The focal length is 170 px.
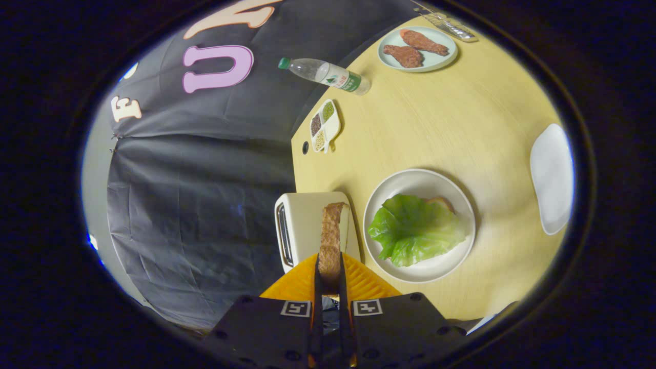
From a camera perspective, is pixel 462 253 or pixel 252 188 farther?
pixel 252 188

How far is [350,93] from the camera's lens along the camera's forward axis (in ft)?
1.337

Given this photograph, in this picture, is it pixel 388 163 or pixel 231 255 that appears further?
pixel 231 255

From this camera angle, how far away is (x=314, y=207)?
33.8 centimetres

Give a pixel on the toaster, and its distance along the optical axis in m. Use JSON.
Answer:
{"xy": [307, 225], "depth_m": 0.313}

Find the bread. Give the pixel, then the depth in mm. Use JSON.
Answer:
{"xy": [442, 202], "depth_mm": 201}

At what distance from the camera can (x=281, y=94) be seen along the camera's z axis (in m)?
0.581

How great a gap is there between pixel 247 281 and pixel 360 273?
875mm

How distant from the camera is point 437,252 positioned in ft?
0.642

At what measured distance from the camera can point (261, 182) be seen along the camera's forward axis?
805 millimetres

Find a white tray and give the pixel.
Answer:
[552, 179]

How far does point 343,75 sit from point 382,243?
0.407 m

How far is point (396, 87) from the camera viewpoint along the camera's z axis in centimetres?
27.6

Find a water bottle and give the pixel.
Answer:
(325, 74)

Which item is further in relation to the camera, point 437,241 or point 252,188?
point 252,188

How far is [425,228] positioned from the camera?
0.712 ft

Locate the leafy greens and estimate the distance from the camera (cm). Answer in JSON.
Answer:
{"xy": [412, 230], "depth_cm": 23.2}

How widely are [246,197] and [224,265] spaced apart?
1.417ft

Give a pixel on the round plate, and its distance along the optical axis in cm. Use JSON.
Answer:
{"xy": [426, 271], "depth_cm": 21.8}

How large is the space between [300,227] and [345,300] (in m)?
0.239

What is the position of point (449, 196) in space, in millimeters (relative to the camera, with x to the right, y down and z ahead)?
(169, 9, 201)

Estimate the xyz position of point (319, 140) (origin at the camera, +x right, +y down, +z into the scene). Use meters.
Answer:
(-0.041, -0.186, 0.510)

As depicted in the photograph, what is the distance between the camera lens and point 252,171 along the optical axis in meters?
0.788
